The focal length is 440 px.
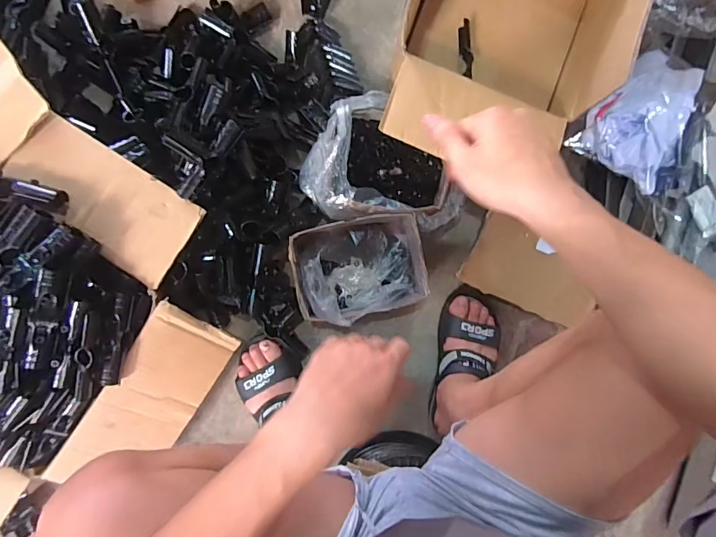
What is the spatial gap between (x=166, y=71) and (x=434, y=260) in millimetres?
550

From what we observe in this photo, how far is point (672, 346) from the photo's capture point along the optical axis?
32.0cm

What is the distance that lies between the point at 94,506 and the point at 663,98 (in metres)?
0.864

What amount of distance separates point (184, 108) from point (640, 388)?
67.2 centimetres

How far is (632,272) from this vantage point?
0.323 m

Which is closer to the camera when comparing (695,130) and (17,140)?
(17,140)

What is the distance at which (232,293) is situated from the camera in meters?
0.688

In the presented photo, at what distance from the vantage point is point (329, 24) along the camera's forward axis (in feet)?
2.502

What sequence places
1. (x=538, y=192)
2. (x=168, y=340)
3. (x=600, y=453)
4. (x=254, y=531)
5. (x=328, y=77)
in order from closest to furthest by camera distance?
(x=254, y=531)
(x=538, y=192)
(x=600, y=453)
(x=168, y=340)
(x=328, y=77)

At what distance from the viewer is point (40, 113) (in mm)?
584

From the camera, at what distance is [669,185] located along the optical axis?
0.699m

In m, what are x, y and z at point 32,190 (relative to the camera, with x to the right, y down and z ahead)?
(-0.439, -0.105, 0.588)

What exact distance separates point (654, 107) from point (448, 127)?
1.547ft

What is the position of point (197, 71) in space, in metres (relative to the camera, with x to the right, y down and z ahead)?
(-0.245, -0.301, 0.666)

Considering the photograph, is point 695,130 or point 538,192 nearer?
point 538,192

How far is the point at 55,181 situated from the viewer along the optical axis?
1.988 ft

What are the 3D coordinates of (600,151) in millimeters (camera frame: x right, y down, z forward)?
(400, -194, 719)

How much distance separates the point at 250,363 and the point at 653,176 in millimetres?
728

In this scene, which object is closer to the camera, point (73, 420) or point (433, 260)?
point (73, 420)

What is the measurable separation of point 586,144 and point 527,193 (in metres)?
0.479

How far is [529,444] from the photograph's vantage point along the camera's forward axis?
1.508 feet

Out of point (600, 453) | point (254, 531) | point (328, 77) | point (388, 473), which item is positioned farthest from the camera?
point (328, 77)

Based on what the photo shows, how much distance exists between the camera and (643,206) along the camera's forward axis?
75.2 cm
